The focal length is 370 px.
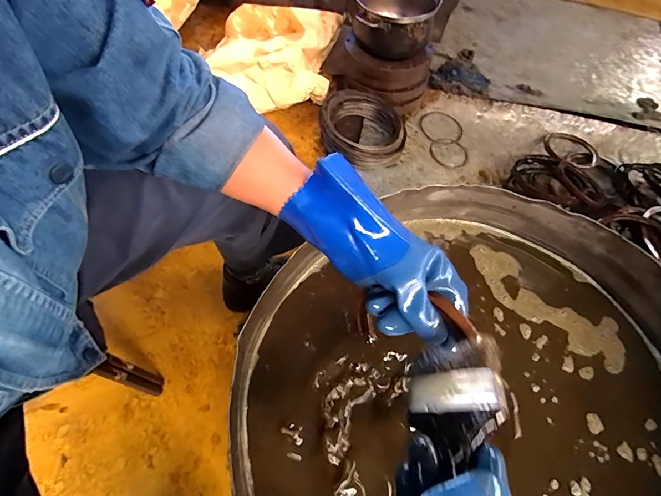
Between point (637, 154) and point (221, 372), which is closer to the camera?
point (221, 372)

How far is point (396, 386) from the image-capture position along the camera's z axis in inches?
17.48

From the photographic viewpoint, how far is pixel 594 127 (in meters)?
1.002

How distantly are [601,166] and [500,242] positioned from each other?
2.046 feet

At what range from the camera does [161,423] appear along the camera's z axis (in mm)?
667

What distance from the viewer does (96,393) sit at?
2.257 ft

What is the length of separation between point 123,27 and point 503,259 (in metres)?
0.504

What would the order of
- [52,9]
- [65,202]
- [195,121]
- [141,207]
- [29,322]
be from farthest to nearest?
[141,207], [195,121], [65,202], [29,322], [52,9]

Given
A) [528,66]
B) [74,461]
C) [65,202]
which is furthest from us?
[528,66]

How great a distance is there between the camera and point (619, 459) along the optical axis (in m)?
0.422

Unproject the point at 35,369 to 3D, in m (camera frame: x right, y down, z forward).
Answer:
(-0.200, 0.082, 0.254)

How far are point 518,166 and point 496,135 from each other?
144 millimetres

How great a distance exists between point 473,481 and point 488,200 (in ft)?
1.237

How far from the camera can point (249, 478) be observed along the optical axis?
38.6cm

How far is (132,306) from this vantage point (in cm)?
76.2

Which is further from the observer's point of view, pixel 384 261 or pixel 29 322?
pixel 384 261

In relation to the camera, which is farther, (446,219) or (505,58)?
(505,58)

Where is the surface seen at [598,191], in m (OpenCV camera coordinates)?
(0.655, -0.139, 0.901)

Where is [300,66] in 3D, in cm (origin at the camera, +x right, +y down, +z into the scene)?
(-7.4, -45.5, 93.2)

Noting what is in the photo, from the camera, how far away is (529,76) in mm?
1138

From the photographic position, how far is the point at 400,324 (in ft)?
1.113

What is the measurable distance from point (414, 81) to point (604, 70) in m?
0.726

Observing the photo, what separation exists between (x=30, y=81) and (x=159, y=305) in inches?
25.01
